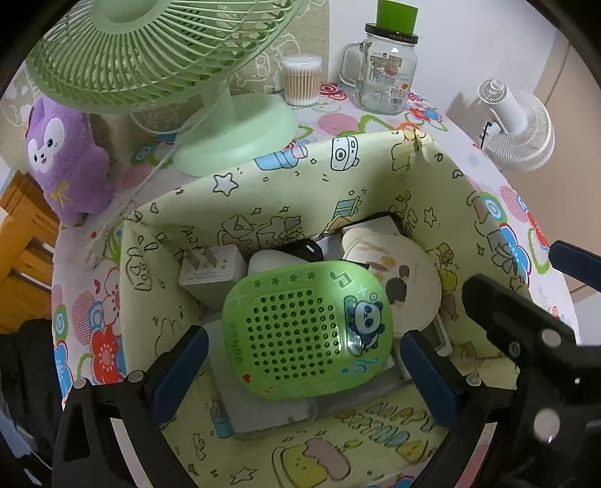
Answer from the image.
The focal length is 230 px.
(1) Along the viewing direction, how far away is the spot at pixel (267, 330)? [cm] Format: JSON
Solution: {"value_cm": 11.3}
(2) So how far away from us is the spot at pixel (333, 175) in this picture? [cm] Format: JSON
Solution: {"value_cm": 12.4}
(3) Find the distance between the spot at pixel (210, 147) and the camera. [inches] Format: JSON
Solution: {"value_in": 9.0}
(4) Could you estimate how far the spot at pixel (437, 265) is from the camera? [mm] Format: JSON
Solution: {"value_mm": 144}
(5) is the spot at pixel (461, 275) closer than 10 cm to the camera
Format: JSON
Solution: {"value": false}
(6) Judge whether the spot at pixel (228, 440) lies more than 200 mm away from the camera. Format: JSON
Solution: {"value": false}
